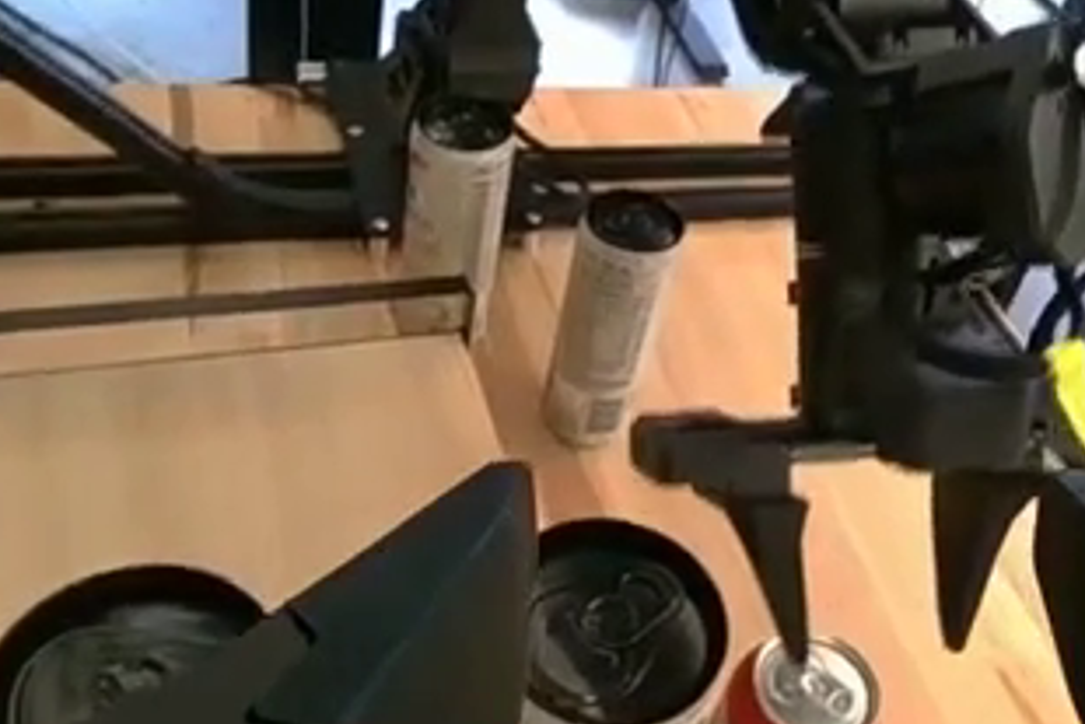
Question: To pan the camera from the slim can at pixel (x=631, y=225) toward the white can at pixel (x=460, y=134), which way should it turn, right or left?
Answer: left

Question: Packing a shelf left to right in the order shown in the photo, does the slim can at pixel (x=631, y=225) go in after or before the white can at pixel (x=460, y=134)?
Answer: after

